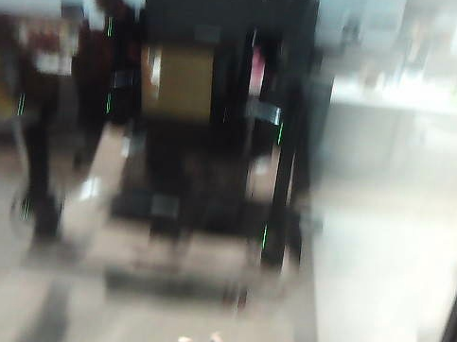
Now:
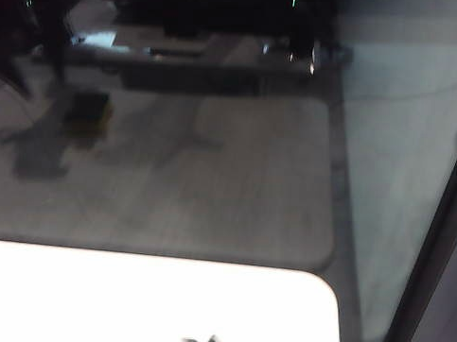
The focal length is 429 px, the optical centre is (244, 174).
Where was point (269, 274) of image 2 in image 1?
out of view
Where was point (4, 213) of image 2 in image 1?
out of view
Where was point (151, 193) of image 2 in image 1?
out of view
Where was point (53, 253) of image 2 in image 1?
out of view
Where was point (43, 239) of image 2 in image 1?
out of view
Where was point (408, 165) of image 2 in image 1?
out of view
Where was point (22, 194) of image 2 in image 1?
out of view
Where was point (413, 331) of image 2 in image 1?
out of view
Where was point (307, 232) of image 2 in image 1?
out of view
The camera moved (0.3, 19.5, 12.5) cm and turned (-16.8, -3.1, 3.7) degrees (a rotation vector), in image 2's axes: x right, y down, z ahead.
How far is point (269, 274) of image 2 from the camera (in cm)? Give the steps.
In image 1: out of view, so can't triangulate
Estimated depth ≈ 58.3 cm
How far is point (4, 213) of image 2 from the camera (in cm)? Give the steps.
In image 1: out of view, so can't triangulate
Estimated depth ≈ 58.2 cm
